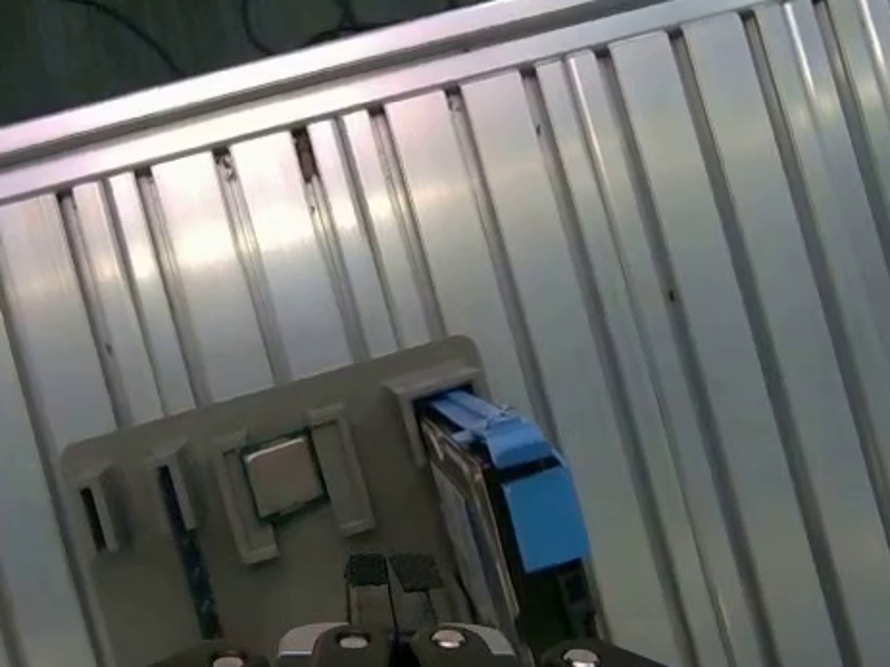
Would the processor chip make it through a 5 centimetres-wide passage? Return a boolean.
True
